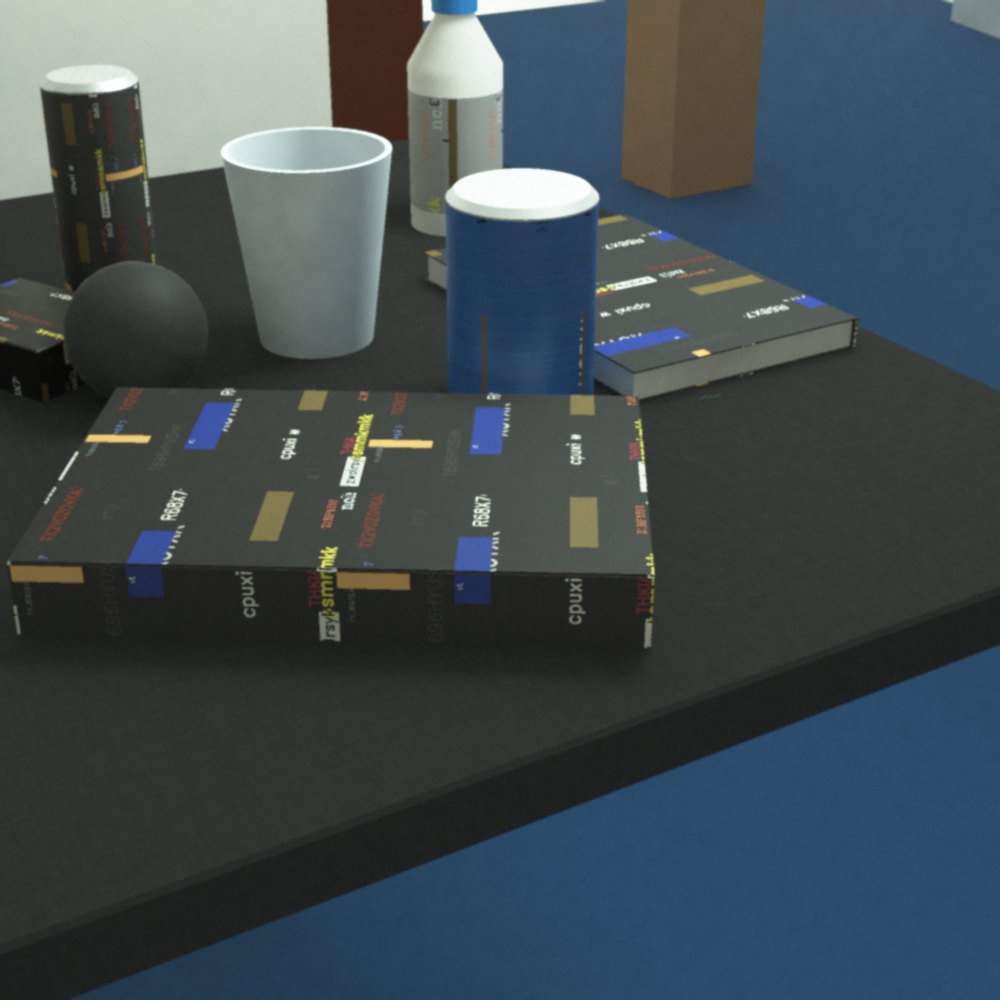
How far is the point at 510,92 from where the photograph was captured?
4.92m

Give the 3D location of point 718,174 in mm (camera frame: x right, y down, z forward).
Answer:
(536, -798, 3976)

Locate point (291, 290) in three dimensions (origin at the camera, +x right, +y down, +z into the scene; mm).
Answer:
(-110, -110, 855)

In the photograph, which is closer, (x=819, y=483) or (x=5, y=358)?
(x=819, y=483)

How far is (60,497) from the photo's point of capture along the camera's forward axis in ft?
2.17

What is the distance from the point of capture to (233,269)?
1.01 metres

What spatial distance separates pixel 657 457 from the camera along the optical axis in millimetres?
768

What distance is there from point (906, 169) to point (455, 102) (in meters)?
3.38

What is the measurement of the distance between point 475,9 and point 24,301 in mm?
347

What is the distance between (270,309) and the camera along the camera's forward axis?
2.847ft

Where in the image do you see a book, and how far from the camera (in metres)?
(690, 315), 0.887 metres

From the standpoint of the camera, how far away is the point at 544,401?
74.8cm

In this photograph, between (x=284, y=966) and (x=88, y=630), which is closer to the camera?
(x=88, y=630)

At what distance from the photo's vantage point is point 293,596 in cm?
61.5

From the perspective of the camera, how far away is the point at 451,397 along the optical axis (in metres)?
0.75

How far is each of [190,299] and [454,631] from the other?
272 millimetres

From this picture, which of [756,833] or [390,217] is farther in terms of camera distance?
[756,833]

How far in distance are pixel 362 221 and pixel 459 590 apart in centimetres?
30.1
